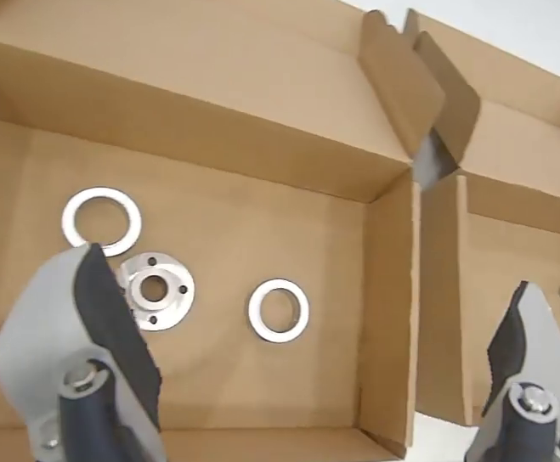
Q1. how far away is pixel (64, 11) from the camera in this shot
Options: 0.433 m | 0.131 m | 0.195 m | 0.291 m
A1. 0.291 m

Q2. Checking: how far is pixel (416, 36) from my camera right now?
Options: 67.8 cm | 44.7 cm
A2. 44.7 cm

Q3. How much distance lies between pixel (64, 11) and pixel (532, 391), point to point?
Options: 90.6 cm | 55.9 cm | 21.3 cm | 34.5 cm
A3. 34.5 cm

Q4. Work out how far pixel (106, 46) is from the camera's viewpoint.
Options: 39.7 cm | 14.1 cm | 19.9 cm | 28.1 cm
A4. 28.1 cm

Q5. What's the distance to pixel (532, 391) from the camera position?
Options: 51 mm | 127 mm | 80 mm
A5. 80 mm

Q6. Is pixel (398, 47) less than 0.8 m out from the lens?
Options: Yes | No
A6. Yes

